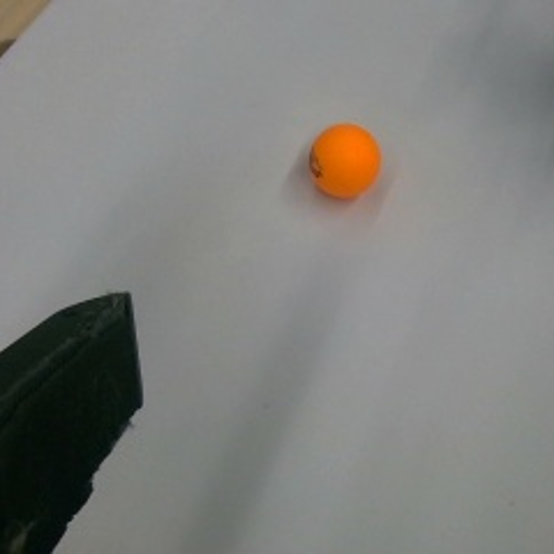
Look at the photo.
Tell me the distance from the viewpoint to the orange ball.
26.7 cm

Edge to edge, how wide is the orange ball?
3.7 cm

